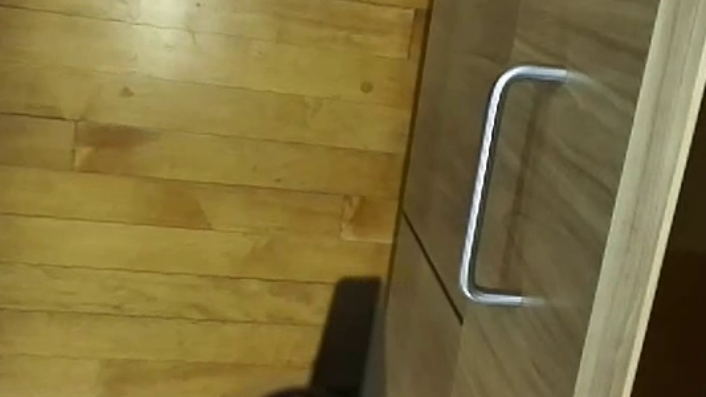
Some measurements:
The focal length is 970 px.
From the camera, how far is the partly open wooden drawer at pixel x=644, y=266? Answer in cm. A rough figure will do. 34 centimetres
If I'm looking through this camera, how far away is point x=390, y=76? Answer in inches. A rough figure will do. 45 inches
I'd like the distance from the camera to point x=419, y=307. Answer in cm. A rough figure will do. 88 centimetres
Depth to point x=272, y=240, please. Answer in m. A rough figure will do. 1.18 metres
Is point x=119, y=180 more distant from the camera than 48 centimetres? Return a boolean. True
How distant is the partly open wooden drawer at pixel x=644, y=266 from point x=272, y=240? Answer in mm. 867 millimetres
